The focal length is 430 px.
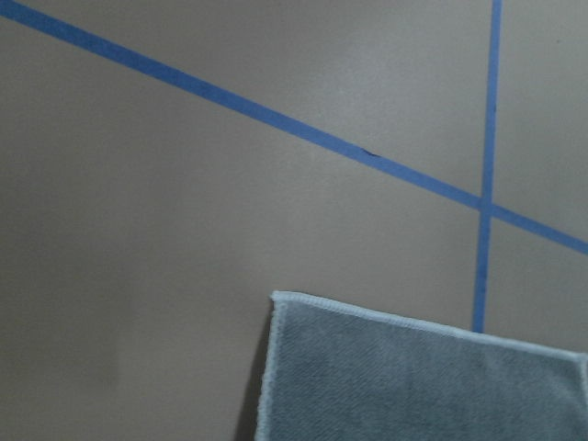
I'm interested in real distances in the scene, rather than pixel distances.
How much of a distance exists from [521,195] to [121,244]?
0.28 m

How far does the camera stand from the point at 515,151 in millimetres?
326

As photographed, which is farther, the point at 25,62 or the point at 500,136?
the point at 500,136

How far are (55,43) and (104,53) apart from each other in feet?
0.07

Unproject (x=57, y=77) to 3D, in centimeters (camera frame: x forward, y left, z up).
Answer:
(21.1, 11.8, 7.2)

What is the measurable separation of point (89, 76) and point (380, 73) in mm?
181

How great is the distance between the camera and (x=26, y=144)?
0.20 meters

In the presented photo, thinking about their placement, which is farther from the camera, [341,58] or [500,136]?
[500,136]

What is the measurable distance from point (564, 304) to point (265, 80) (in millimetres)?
265

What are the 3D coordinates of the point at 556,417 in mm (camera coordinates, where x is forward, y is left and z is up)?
(283, -175, -130)

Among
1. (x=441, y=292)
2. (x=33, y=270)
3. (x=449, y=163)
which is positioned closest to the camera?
(x=33, y=270)

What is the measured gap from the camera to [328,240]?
24.9 cm

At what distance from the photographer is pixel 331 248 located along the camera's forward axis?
0.25 meters

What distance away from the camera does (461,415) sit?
0.831 feet

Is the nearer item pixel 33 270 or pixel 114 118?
pixel 33 270

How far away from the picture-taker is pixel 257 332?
0.730 feet

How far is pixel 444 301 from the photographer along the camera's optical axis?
271mm

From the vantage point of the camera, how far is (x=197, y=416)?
20.4 cm

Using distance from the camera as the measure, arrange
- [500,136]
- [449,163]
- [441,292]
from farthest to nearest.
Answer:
[500,136] → [449,163] → [441,292]

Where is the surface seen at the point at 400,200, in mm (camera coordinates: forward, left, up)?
(274, -68, 14)

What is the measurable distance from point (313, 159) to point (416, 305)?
0.11 meters

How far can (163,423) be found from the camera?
0.20m

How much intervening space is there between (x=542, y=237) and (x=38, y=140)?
0.33 m
